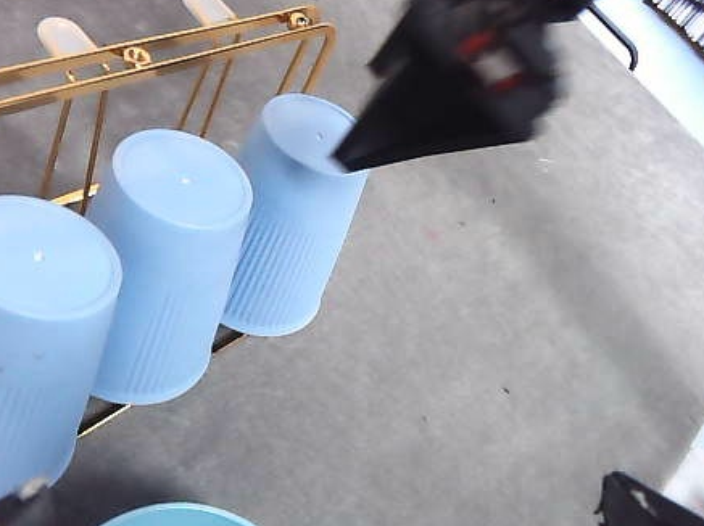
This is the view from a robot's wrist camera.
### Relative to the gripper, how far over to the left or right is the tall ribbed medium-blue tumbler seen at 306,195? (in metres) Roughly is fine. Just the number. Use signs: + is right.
-0.01

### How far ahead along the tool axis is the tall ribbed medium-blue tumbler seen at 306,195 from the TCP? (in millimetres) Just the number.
234

